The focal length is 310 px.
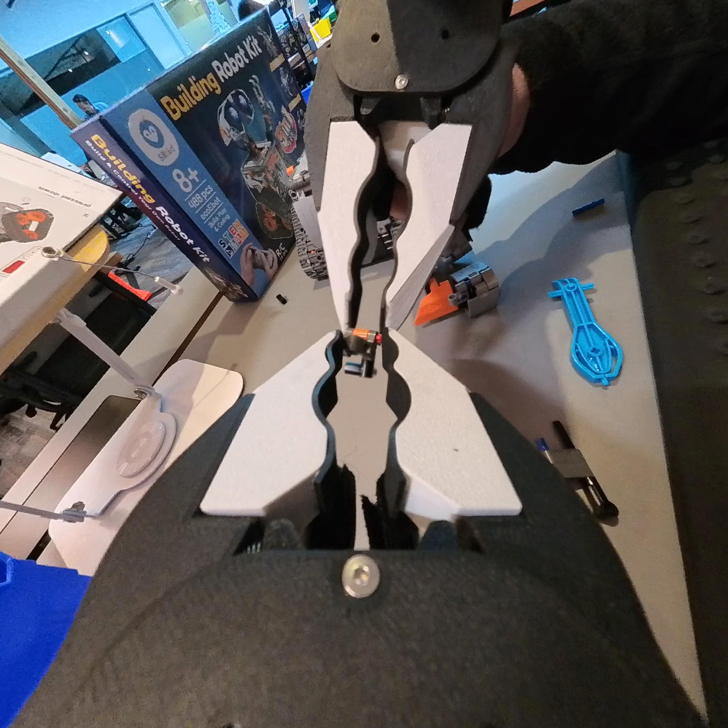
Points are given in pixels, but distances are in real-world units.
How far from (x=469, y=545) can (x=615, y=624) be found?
2.3 centimetres

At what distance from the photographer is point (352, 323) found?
0.522ft

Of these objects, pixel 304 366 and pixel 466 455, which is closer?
pixel 466 455

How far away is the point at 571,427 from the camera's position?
185 mm

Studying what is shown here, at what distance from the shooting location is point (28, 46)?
4416 millimetres

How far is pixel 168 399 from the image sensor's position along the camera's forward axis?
37.7 cm

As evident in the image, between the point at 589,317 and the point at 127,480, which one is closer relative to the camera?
the point at 589,317

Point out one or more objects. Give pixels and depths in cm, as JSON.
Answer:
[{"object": "pale desk", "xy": [492, 354], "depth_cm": 23.4}, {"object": "black sleeve", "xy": [610, 79], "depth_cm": 18.9}, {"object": "dark blue toy-kit box", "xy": [197, 185], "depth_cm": 34.2}, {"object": "white carton", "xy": [39, 220], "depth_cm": 27.0}, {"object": "orange-and-grey block assembly", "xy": [461, 291], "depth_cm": 23.6}]

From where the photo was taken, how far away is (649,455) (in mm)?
163

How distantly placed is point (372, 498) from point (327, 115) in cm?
22.1

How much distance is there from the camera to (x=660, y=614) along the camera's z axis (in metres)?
0.13

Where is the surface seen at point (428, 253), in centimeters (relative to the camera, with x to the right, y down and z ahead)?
(2.9, -5.0, 13.9)

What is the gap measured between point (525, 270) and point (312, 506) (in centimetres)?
27.4

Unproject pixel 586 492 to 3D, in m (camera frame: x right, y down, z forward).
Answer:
(0.117, 0.068, 0.161)

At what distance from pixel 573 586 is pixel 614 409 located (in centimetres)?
17.3

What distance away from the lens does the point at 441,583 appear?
48 mm

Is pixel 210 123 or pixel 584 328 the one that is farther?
pixel 210 123

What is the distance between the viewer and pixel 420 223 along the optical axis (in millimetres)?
138
